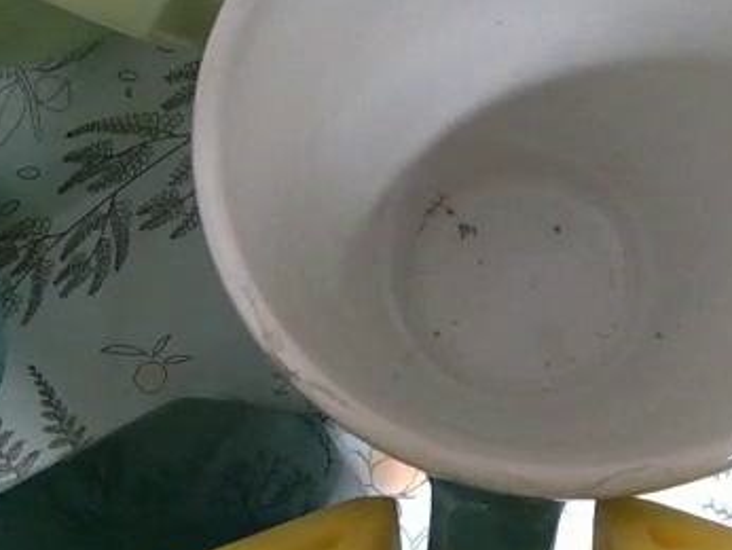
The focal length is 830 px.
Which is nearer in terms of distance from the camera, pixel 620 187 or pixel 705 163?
pixel 705 163

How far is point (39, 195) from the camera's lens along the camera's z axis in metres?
0.213

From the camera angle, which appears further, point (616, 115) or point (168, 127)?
point (168, 127)

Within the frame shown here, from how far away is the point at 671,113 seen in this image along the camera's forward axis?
116 millimetres

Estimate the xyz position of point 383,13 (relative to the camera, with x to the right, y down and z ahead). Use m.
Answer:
(0.002, -0.034, 0.107)

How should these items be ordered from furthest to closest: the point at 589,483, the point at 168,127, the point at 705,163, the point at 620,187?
the point at 168,127
the point at 620,187
the point at 705,163
the point at 589,483

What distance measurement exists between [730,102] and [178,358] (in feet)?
0.490

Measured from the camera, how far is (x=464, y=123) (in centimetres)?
13.3

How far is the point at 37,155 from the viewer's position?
212 mm

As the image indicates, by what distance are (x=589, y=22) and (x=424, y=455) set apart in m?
0.067

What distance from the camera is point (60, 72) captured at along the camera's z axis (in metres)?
0.208

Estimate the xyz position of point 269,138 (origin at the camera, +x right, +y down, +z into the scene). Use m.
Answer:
(-0.011, -0.016, 0.099)

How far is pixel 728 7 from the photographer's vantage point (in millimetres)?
96

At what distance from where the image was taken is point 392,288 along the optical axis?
0.475ft

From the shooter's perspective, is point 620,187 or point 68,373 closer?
point 620,187

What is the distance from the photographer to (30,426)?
0.727 feet

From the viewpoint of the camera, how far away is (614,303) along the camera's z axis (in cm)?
14.2

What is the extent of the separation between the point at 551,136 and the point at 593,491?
2.90 inches

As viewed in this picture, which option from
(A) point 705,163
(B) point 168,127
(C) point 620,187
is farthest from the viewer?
(B) point 168,127

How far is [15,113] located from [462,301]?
12.8 cm

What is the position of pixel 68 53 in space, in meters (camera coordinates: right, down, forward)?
(-0.068, -0.051, 0.199)

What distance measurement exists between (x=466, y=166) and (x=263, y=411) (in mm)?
90

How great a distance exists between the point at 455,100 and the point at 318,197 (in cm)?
2.9
